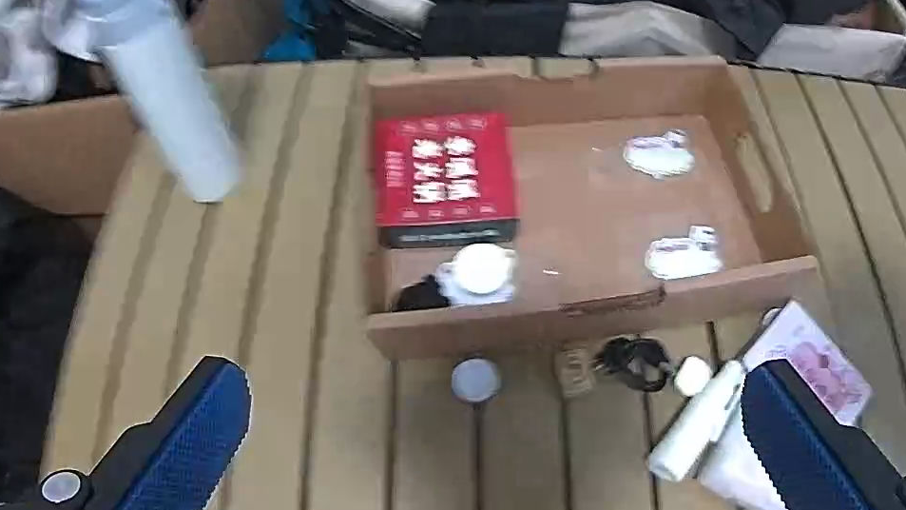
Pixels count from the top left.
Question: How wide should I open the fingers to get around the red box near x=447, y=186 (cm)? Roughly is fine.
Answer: 10

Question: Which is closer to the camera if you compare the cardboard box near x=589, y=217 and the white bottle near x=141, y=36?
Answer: white bottle

